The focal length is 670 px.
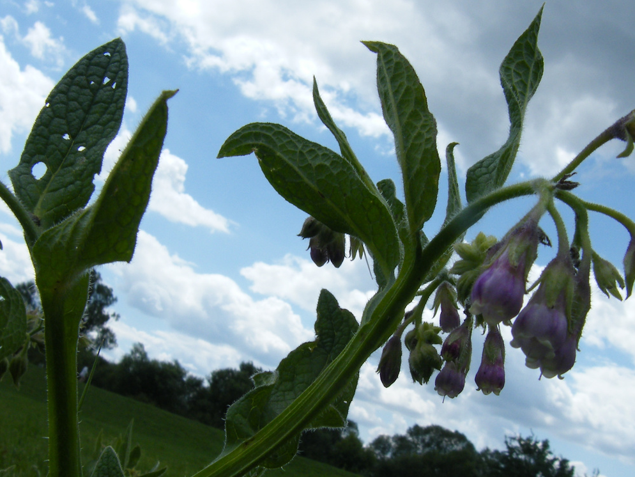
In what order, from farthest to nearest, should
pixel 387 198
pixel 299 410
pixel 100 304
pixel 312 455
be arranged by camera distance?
pixel 312 455 > pixel 100 304 > pixel 387 198 > pixel 299 410

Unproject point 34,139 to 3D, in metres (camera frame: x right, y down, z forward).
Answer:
(-0.52, -0.18, 1.25)

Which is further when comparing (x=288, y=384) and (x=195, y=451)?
(x=195, y=451)

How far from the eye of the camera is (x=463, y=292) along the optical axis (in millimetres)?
1454

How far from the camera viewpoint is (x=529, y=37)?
4.62ft

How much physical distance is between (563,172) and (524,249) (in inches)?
7.1

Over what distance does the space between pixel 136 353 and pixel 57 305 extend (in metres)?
43.2

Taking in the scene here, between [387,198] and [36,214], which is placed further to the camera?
[387,198]

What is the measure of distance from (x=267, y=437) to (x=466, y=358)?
0.71 meters

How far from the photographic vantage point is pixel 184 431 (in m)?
34.9

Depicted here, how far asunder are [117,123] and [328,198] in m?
0.43

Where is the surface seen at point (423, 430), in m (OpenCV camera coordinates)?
(10.83, 19.62, 66.63)

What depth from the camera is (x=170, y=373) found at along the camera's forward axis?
4576cm

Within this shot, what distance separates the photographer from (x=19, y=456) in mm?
4988

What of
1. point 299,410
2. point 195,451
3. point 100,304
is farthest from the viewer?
point 100,304

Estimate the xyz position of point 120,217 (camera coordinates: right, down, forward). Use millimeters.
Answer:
(-250, -25, 858)

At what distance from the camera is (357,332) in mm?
1158

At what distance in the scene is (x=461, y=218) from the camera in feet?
3.84

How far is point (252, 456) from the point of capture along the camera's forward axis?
111 centimetres

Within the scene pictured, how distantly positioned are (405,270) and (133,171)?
1.73 ft

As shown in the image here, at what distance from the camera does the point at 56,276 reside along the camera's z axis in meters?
0.94

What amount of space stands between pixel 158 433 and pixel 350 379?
3259 cm

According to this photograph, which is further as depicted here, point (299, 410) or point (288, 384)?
point (288, 384)
